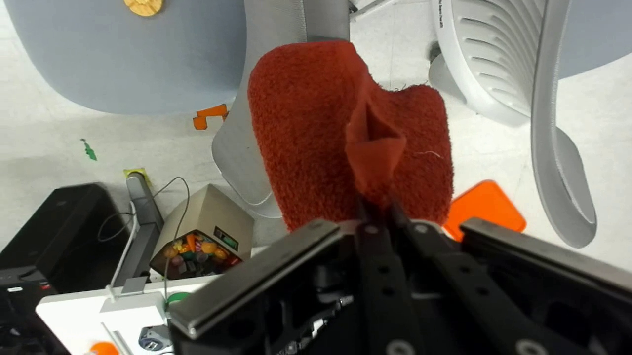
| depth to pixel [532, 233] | 6ft |
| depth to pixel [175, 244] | 5ft |
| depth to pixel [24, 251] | 4ft |
